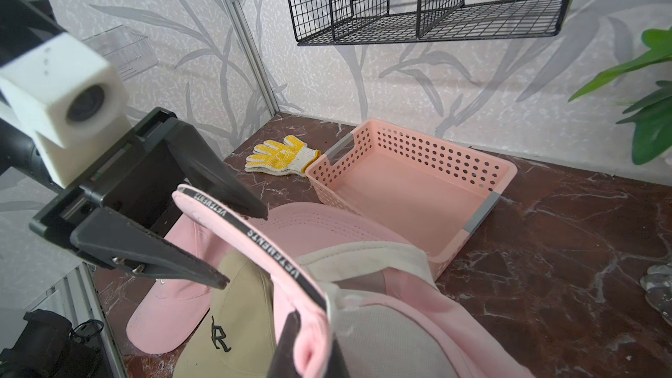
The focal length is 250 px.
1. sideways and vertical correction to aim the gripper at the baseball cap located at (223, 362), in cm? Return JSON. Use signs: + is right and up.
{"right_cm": -12.4, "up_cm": -30.3}
